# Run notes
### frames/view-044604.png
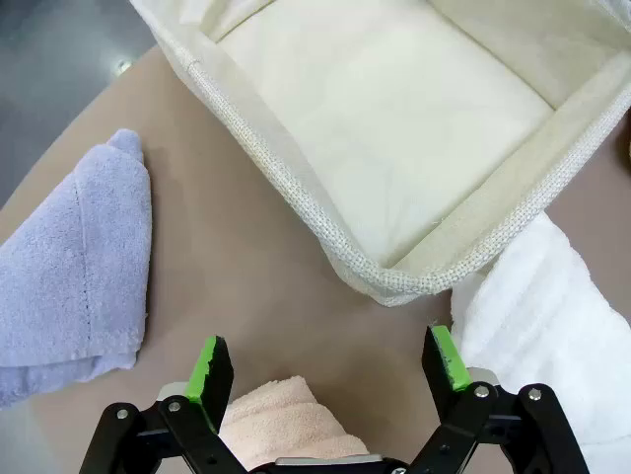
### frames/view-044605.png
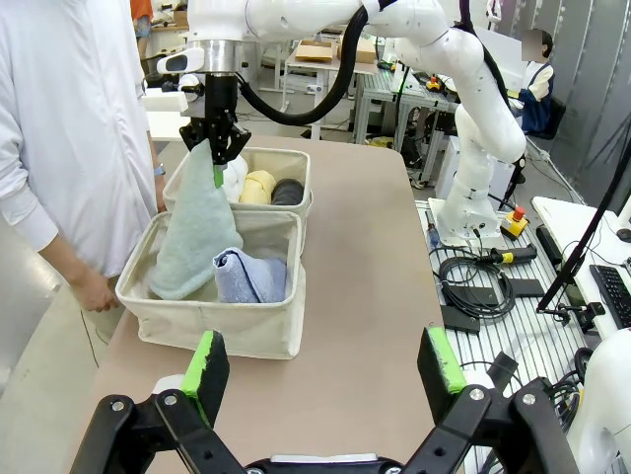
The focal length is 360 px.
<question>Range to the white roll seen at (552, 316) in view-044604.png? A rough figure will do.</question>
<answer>15 centimeters.</answer>
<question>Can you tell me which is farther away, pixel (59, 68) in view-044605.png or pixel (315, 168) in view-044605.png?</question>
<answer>Pixel (315, 168) in view-044605.png.</answer>
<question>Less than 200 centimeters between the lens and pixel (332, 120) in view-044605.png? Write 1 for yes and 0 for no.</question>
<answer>0</answer>
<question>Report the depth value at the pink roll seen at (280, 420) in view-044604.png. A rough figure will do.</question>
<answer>19 centimeters.</answer>
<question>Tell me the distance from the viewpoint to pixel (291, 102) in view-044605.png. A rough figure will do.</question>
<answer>371 centimeters.</answer>
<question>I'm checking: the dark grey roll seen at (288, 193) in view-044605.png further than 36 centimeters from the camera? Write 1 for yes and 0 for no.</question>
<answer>1</answer>
